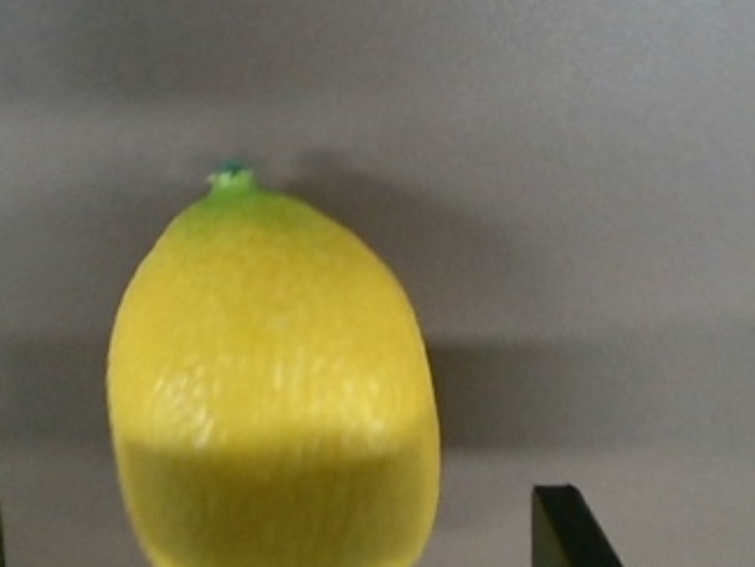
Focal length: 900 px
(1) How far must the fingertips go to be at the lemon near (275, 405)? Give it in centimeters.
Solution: Approximately 2.2 centimeters
